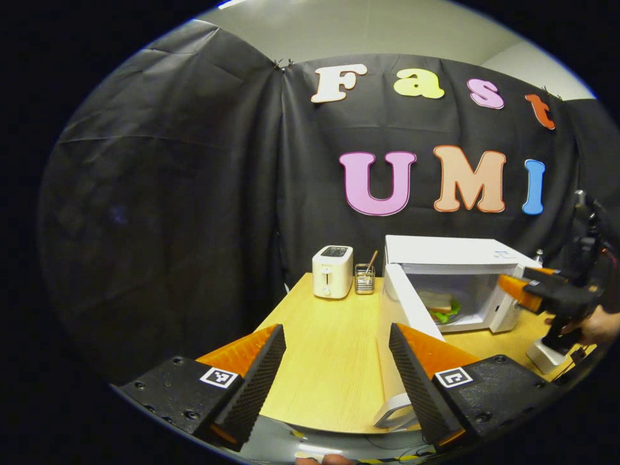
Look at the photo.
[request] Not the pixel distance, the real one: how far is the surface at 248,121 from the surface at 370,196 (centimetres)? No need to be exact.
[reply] 62 centimetres
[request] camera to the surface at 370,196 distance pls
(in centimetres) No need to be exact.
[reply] 81 centimetres
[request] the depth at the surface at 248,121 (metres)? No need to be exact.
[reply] 0.69 metres
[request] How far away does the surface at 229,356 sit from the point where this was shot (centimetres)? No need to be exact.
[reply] 9 centimetres
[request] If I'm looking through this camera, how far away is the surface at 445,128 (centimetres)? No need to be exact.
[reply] 62 centimetres
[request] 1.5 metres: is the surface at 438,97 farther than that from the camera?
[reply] No
